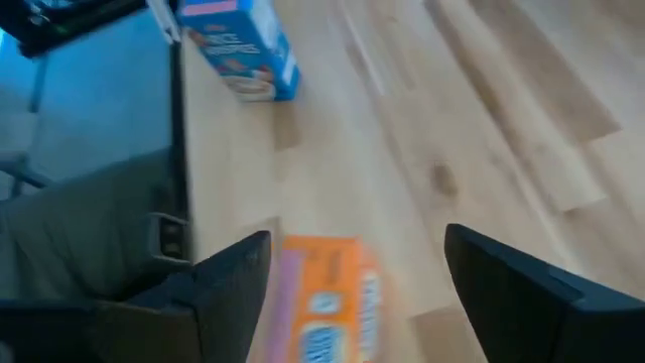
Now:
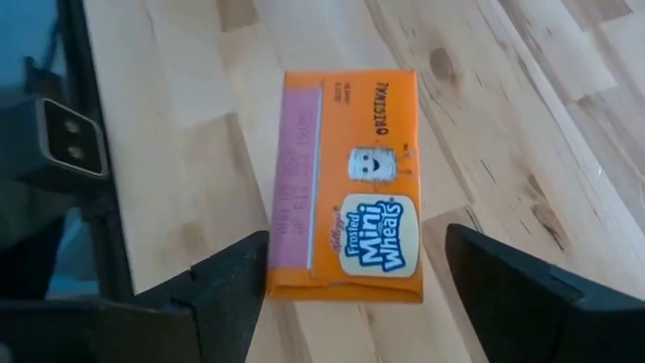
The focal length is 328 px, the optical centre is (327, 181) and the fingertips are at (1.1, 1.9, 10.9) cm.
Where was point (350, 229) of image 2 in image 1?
[308, 342]
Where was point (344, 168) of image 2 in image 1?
[309, 304]
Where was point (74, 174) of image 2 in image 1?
[169, 264]
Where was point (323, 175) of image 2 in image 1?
[293, 307]
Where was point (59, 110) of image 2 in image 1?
[167, 220]
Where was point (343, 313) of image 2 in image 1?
out of view
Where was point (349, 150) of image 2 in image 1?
[313, 293]
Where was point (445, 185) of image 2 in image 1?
[437, 285]
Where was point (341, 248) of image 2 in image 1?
[301, 353]
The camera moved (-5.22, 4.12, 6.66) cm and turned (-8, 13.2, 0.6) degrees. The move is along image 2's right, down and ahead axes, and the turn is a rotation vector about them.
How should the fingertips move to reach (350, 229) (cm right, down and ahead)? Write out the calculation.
In image 1: (308, 342)
Lens distortion: small
With the camera's turn undone = (308, 342) rotated by (8, -13.2, -0.6) degrees = (234, 294)
Shift in x = 234 - 350 = -116 px
Pixels from centre = 234 - 327 = -93 px
Depth = (focal length * move right - pixels from centre * move ahead) / shift = (328 * (-5.22) - (-93) * 6.66) / (-116) = (-1712.16 - (-619.38)) / (-116) = -1092.78 / (-116) = 9.4 cm
Right of the camera = (x - centre x) * depth / focal length = (350 - 327) * 9.4 / 328 = 0.7 cm
Down from the camera = (y - centre y) * depth / focal length = (229 - 181) * 9.4 / 328 = 1.4 cm
Offset = (right, down, depth) - fingertips = (0.7, 1.4, 9.4) - (1.1, 1.9, 10.9) = (-0.4, -0.5, -1.5) cm
Would the fingertips close on that exact spot? yes
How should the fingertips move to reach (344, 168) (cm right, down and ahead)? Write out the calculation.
In image 1: (309, 304)
Lens distortion: small
With the camera's turn undone = (309, 304) rotated by (8, -13.2, -0.6) degrees = (234, 258)
Shift in x = 234 - 344 = -110 px
Pixels from centre = 234 - 327 = -93 px
Depth = (focal length * move right - pixels from centre * move ahead) / shift = (328 * (-5.22) - (-93) * 6.66) / (-110) = (-1712.16 - (-619.38)) / (-110) = -1092.78 / (-110) = 9.9 cm
Right of the camera = (x - centre x) * depth / focal length = (344 - 327) * 9.9 / 328 = 0.5 cm
Down from the camera = (y - centre y) * depth / focal length = (168 - 181) * 9.9 / 328 = -0.4 cm
Offset = (right, down, depth) - fingertips = (0.5, -0.4, 9.9) - (1.1, 1.9, 10.9) = (-0.6, -2.3, -1.0) cm
Would the fingertips close on that exact spot? no
